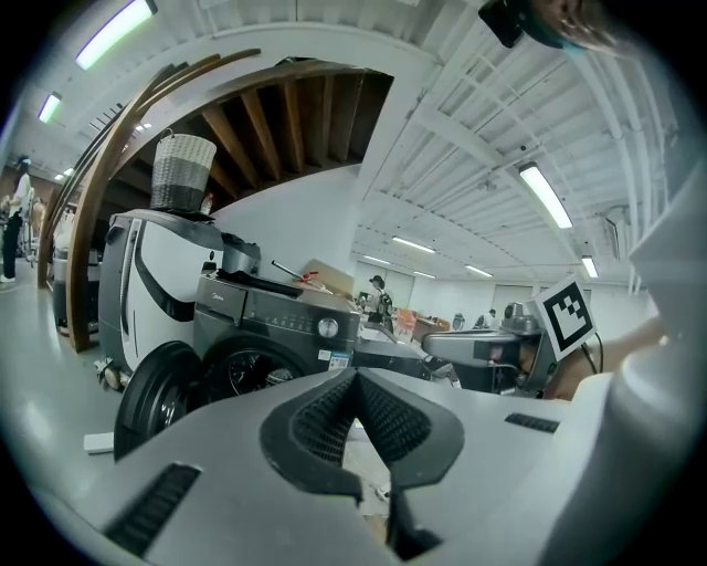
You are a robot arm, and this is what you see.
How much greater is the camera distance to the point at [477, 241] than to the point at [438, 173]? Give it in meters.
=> 1.50 meters.
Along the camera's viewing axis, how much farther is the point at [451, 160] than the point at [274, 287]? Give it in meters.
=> 0.88 meters.
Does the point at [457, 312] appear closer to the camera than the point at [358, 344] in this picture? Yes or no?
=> No.
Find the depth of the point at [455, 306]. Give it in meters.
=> 5.76 meters.
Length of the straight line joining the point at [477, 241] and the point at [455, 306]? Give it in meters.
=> 3.24 meters.
